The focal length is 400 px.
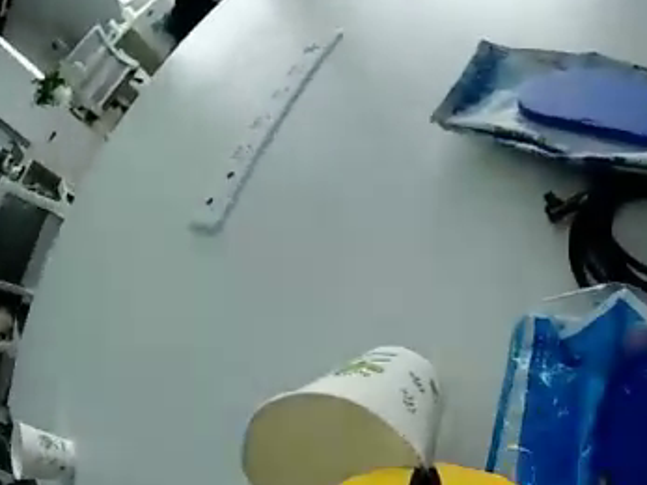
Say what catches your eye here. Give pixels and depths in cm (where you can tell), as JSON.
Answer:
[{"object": "long white power strip", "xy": [265, 133], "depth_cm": 40.4}, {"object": "counter", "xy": [392, 213], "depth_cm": 26.8}, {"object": "white paper cup", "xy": [340, 428], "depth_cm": 11.3}, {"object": "blue tissue pack", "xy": [606, 428], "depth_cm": 12.4}, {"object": "small paper cup", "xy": [43, 448]}]

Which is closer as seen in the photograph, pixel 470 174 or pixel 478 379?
pixel 478 379

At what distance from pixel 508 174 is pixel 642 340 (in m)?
0.142

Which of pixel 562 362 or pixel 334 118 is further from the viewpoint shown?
pixel 334 118

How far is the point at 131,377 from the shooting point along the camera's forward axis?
1.146 feet

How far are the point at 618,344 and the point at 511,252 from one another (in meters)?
0.091

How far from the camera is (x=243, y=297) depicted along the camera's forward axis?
0.307 m

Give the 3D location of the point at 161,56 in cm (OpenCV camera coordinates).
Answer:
(-130.8, -143.4, 262.1)

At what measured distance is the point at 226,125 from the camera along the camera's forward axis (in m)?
0.462

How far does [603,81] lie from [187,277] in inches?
15.13

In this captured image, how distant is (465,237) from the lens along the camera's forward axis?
0.232m

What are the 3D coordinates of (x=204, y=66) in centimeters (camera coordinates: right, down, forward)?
(-22.8, -31.8, 64.2)

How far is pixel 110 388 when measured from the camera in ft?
1.196

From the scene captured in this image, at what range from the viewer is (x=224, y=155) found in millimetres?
427

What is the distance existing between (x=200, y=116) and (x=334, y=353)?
16.52 inches

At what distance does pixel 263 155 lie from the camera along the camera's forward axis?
1.258ft

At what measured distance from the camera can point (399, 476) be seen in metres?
0.096

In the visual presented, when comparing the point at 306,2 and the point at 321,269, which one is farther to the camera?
the point at 306,2
